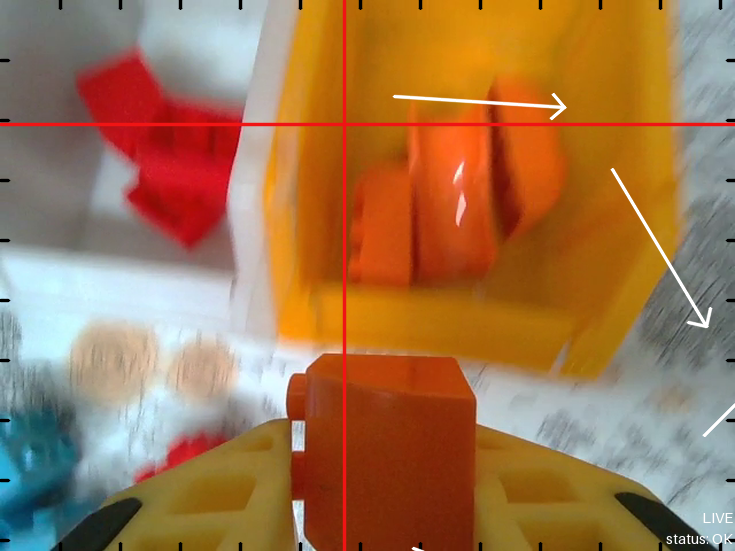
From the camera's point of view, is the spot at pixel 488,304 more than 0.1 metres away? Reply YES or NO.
YES

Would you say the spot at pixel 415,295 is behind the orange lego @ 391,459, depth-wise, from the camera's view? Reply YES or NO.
YES

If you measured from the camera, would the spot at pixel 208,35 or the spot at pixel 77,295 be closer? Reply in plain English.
The spot at pixel 77,295 is the nearer one.

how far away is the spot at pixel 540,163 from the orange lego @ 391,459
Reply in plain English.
It comes to 0.146 metres.

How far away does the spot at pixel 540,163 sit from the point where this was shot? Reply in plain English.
Somewhere near 0.177 metres.

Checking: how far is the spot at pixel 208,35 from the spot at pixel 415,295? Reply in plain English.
0.185 metres

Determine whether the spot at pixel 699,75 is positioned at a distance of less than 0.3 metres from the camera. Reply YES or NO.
YES

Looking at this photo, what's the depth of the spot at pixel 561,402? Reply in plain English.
Around 0.190 metres.

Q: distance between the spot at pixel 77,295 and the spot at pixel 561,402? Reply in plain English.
~0.200 metres

